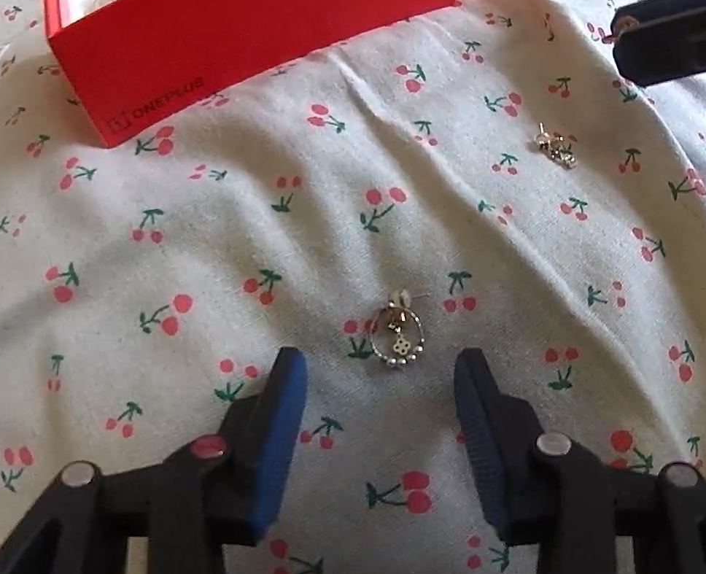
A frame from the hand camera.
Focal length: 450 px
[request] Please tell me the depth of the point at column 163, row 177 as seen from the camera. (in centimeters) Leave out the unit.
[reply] 14.4
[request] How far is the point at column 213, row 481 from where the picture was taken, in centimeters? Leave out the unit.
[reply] 7.4
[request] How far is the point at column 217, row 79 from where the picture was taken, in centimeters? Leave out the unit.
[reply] 15.5
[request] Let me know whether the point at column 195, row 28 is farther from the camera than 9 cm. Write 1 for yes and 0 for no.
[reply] 1
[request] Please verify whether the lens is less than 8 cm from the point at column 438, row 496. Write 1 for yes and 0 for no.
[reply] 0
